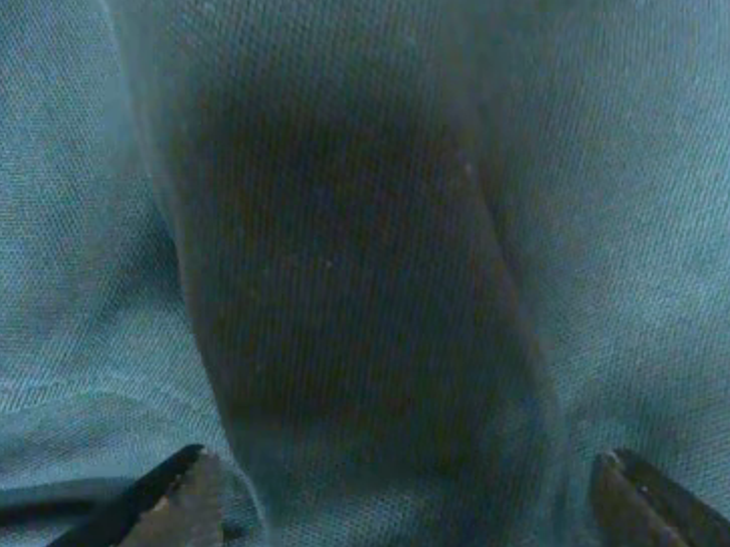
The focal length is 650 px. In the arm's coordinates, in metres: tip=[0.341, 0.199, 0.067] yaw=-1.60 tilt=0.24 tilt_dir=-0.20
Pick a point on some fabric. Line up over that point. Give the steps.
Fabric: pixel (340, 181)
Going straight down, the gripper lands at: (402, 473)
Error right in the image ≈ -0.008 m
Error up in the image ≈ 0.043 m
Image right, in the arm's axes = (cos(yaw), sin(yaw)) = (cos(-1.60), sin(-1.60)) = (-0.029, -1.000)
Image up, in the arm's axes = (-sin(yaw), cos(yaw)) = (1.000, -0.029)
Move = error right × image right + error up × image up = -0.008 × (-0.029, -1.000) + 0.043 × (1.000, -0.029) = (0.043, 0.007) m
Goal = tip + move = (0.341, 0.199) + (0.043, 0.007) = (0.384, 0.206) m
Length of the move = √(0.043² + 0.007²) = 0.044 m
Lined up already (within 0.02 m)? 0.044 ≥ 0.02, so no
